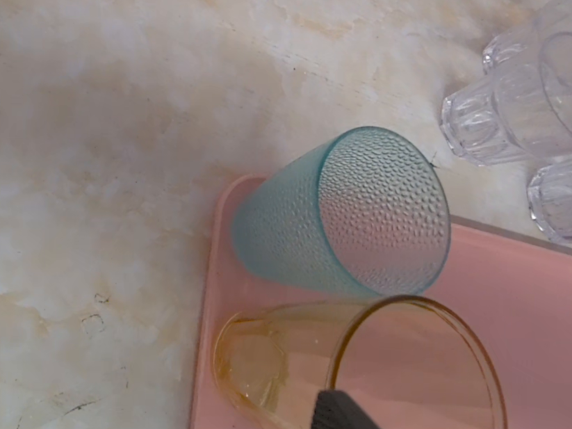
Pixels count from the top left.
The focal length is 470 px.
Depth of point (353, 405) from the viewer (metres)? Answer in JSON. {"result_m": 0.097}
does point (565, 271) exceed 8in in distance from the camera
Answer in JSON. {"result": true}
